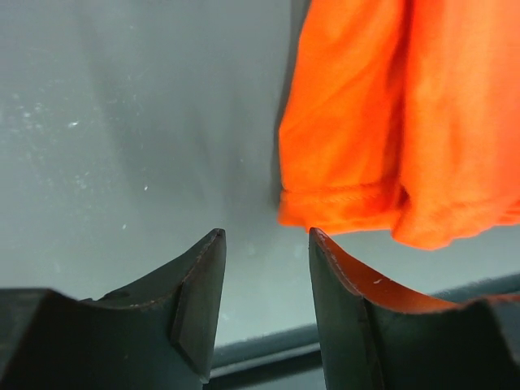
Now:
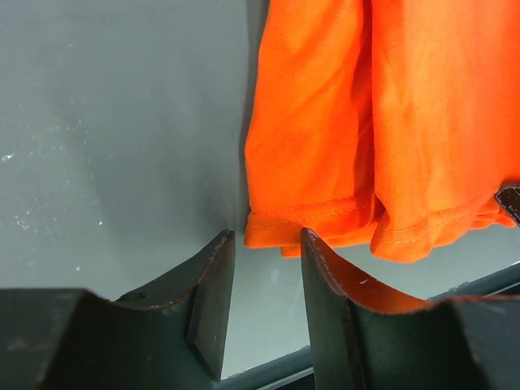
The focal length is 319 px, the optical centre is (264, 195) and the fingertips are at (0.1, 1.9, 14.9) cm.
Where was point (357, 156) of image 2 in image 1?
[387, 143]
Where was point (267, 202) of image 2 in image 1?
[297, 181]
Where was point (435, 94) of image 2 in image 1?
[472, 87]
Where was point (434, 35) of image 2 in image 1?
[477, 27]
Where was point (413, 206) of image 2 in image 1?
[437, 196]
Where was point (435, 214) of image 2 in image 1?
[459, 205]
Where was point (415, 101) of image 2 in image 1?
[450, 94]
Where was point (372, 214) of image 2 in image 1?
[396, 200]
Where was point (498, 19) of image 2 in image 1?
out of view
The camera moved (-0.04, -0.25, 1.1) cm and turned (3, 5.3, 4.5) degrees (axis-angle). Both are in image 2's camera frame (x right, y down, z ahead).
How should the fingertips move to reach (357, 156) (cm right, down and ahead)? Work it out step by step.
Same point in image 1: (387, 143)
Lens distortion: small
With the camera's turn undone = (387, 143) rotated by (-3, -5.3, -4.5) degrees = (350, 153)
Parallax in x = 350 - 357 = -7 px, too small to triangulate
Depth ≈ 14.5 cm
Right of the camera = (x - centre x) · depth / focal length = (357 - 264) · 14.5 / 319 = 4.2 cm
Down from the camera = (y - centre y) · depth / focal length = (156 - 195) · 14.5 / 319 = -1.8 cm
Offset = (right, down, depth) - fingertips = (4.2, -1.8, 14.5) - (0.1, 1.9, 14.9) = (4.1, -3.7, -0.4) cm
Would the fingertips close on that exact spot? no
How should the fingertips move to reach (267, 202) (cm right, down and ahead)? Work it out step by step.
Same point in image 1: (297, 181)
Lens distortion: small
With the camera's turn undone = (297, 181) rotated by (-3, -5.3, -4.5) degrees = (267, 196)
Parallax in y = 196 - 202 = -6 px, too small to triangulate
Depth ≈ 14.2 cm
Right of the camera = (x - centre x) · depth / focal length = (267 - 264) · 14.2 / 319 = 0.1 cm
Down from the camera = (y - centre y) · depth / focal length = (202 - 195) · 14.2 / 319 = 0.3 cm
Offset = (right, down, depth) - fingertips = (0.1, 0.3, 14.2) - (0.1, 1.9, 14.9) = (0.0, -1.6, -0.7) cm
Would the fingertips close on that exact spot? maybe
